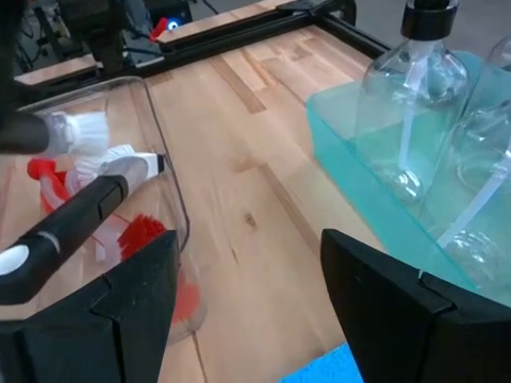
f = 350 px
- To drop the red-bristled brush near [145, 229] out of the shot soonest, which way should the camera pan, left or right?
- right
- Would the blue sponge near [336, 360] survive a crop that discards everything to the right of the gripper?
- no
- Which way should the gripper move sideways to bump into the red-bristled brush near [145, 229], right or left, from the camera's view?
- left
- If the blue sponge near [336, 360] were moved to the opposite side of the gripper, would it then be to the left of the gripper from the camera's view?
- yes
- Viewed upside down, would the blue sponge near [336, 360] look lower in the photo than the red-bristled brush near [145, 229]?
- no
